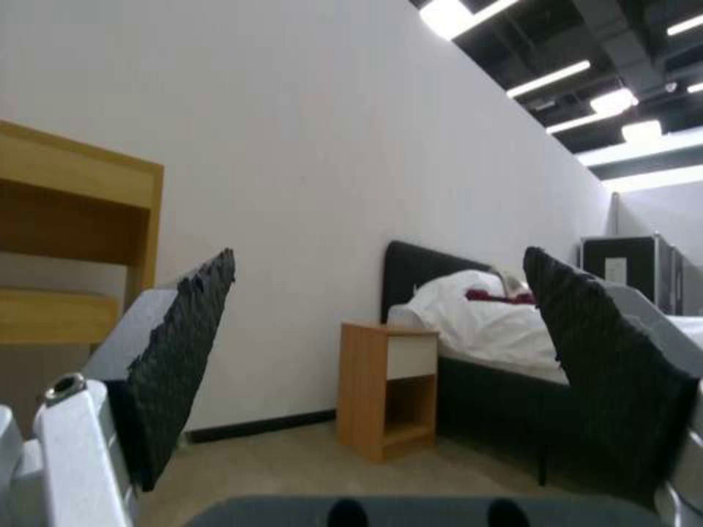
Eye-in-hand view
Estimate the distance that separates point (x=600, y=99) and point (x=625, y=135). Give it in meters.
Answer:
roughly 0.80 metres
Estimate the distance that separates point (x=463, y=254) and point (x=616, y=113). Give it in meters.
Answer:
roughly 4.60 metres
Estimate the distance that separates point (x=417, y=334) and point (x=299, y=137). Give it in meters.
Answer:
roughly 0.97 metres
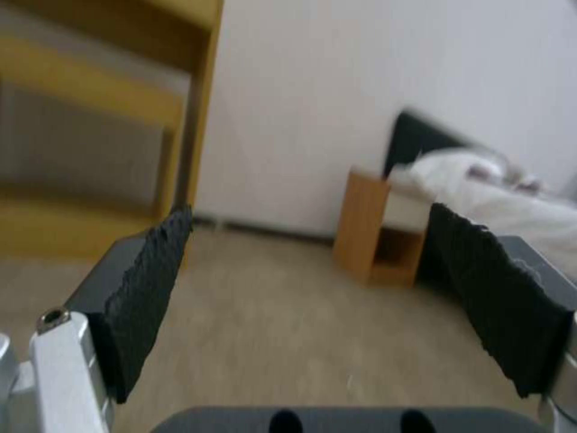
Estimate the distance that separates point (x=538, y=100) and point (x=488, y=390). Give it in meters.
Answer:
roughly 2.59 metres
Estimate the distance that separates point (x=458, y=334) and point (x=470, y=104). Give it in meters.
Answer:
roughly 1.59 metres
Estimate the distance that separates point (x=182, y=344) and point (x=384, y=77). Give it in meters.
Answer:
roughly 1.75 metres
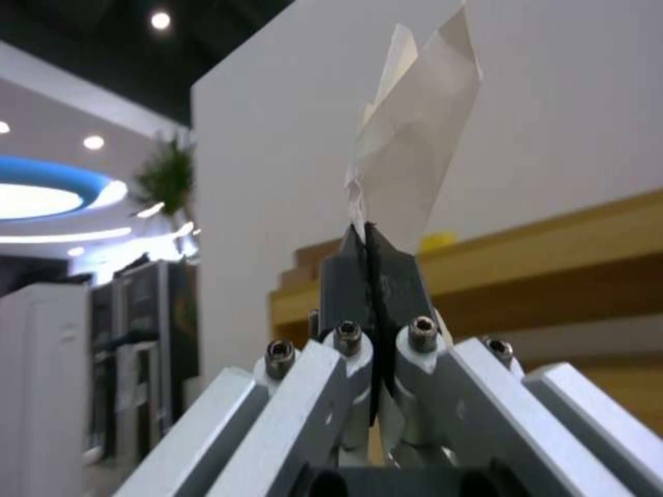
Estimate the distance that separates point (x=225, y=349) and point (x=631, y=263). Give it in meters.
Answer:
roughly 2.00 metres
Estimate the distance that separates point (x=542, y=33) and point (x=256, y=140). Give it in meters.
Answer:
roughly 1.52 metres
Estimate the distance that separates point (x=630, y=321) and point (x=207, y=92). Give it in meters.
Answer:
roughly 2.49 metres
